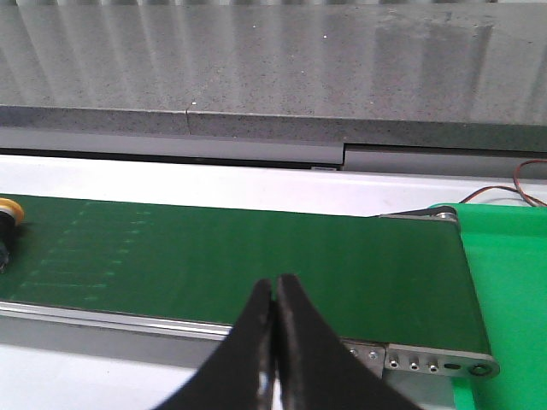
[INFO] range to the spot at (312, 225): 17.2 in.
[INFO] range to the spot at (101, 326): 14.5 in.
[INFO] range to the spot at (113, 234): 17.4 in.
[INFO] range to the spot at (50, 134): 26.0 in.
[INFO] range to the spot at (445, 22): 35.1 in.
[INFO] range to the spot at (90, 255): 16.5 in.
